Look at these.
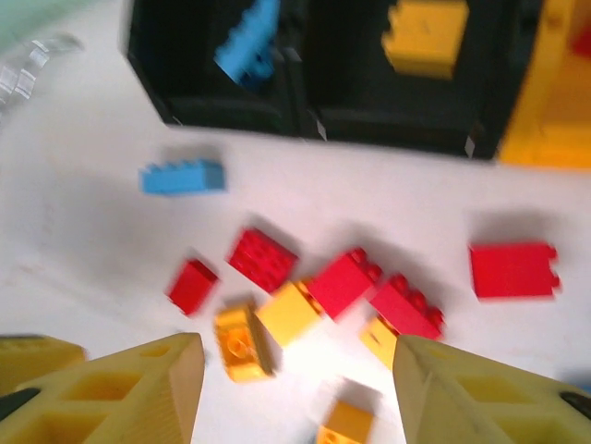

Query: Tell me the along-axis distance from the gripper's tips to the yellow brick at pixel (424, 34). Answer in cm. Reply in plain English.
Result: 17.4 cm or so.
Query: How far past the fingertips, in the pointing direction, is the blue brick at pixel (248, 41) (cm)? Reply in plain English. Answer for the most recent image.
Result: About 22.0 cm.
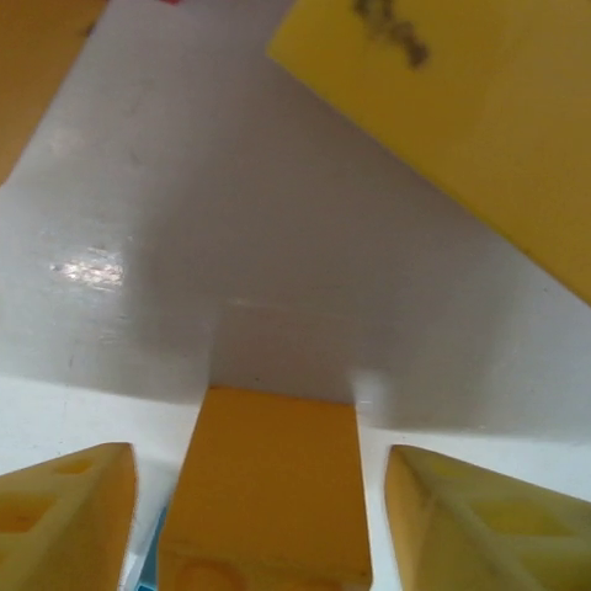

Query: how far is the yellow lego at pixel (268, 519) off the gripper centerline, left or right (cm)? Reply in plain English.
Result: 0.1 cm right, more or less.
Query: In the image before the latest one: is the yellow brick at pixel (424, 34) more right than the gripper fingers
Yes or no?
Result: Yes.
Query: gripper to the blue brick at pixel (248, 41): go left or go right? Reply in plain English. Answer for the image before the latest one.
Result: It's left for the blue brick at pixel (248, 41).
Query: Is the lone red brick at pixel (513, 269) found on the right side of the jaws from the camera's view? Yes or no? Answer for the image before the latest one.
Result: Yes.
